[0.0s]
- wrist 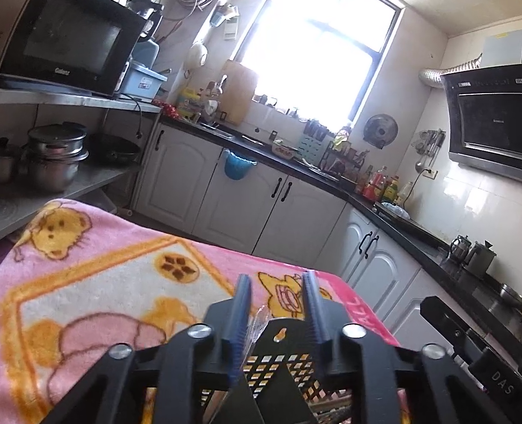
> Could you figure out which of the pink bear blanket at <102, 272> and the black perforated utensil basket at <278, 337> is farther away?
pink bear blanket
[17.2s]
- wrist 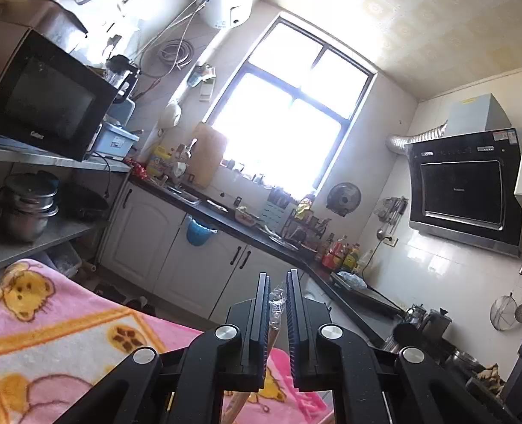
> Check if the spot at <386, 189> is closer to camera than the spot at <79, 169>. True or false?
False
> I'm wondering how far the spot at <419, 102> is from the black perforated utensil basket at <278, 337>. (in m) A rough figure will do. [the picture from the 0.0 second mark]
2.4
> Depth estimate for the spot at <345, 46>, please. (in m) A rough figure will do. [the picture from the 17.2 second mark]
2.1
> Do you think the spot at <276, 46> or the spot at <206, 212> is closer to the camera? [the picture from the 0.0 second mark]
spot at <206, 212>
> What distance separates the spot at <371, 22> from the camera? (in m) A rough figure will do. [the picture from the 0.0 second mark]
1.8
